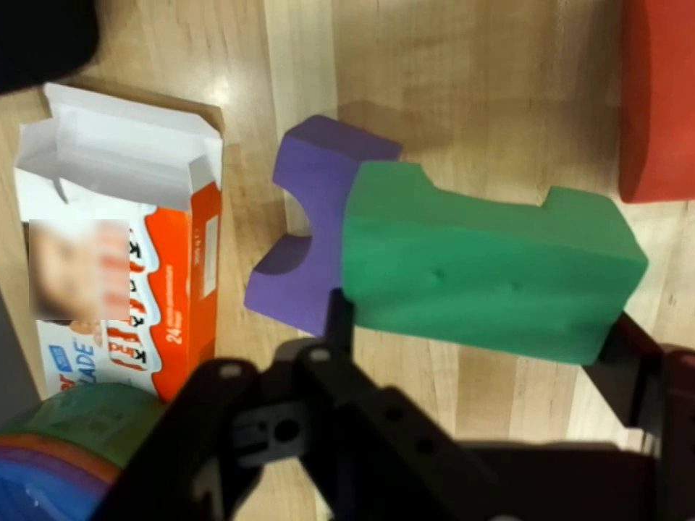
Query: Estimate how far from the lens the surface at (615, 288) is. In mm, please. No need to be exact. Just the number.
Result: 128
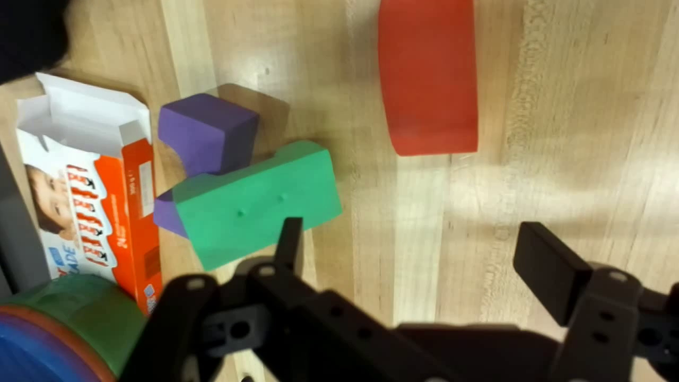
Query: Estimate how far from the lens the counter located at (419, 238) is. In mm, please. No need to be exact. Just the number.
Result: 227
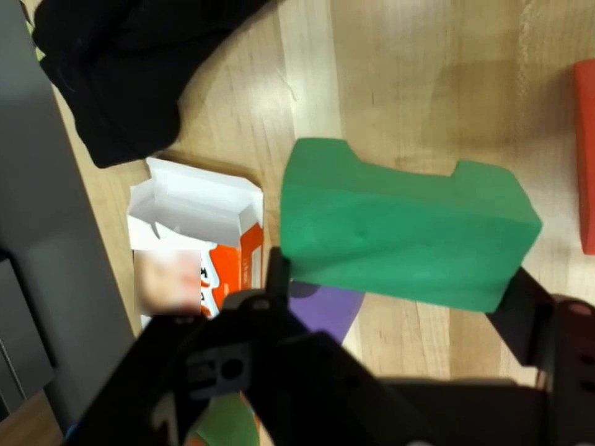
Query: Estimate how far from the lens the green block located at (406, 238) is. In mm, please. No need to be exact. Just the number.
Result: 135
